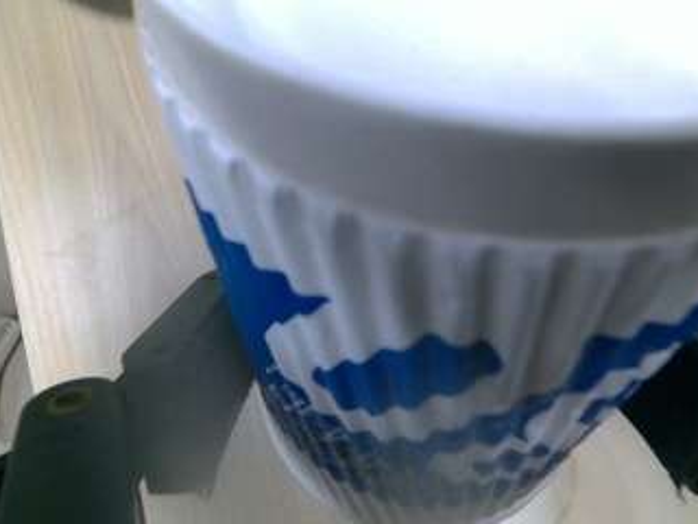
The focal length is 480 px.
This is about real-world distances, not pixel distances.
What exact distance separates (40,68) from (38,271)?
119 mm

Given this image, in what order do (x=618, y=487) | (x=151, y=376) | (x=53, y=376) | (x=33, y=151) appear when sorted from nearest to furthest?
(x=151, y=376) → (x=618, y=487) → (x=53, y=376) → (x=33, y=151)

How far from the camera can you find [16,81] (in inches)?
11.01

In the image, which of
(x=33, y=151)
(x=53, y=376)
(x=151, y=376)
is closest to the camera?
(x=151, y=376)

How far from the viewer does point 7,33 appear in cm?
28.7

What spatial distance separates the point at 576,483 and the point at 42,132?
33.1 cm

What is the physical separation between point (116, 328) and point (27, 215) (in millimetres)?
82

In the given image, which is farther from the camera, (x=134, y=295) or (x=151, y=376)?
(x=134, y=295)

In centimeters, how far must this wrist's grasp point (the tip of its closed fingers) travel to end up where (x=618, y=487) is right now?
17.8

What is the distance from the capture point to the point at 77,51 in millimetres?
281

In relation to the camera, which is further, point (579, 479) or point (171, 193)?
point (171, 193)

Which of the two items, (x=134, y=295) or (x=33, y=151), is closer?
(x=134, y=295)

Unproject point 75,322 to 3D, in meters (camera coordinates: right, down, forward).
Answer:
(-0.137, 0.030, 0.247)

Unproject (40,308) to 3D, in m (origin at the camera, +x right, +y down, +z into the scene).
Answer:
(-0.156, 0.024, 0.250)

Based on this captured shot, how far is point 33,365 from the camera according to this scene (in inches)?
9.59

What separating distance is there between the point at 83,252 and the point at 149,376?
8.81 inches

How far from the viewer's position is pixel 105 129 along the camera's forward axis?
10.57 inches

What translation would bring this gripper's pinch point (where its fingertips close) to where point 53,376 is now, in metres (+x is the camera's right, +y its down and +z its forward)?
(-0.161, 0.050, 0.130)

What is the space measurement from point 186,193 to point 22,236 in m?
0.09

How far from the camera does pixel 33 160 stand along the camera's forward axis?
26.8 cm

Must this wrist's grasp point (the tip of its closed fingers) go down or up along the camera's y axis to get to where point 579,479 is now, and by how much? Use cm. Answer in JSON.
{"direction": "down", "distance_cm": 9.5}

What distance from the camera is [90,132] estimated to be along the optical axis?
269 mm

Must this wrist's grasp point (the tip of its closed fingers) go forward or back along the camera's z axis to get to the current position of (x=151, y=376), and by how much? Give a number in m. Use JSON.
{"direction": "back", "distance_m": 0.050}

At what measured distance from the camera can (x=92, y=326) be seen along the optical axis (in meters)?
0.25

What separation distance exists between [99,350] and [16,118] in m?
0.14

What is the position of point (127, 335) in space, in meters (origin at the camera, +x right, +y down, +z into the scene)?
(-0.110, 0.037, 0.244)

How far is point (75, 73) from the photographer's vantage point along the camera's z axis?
27.8cm
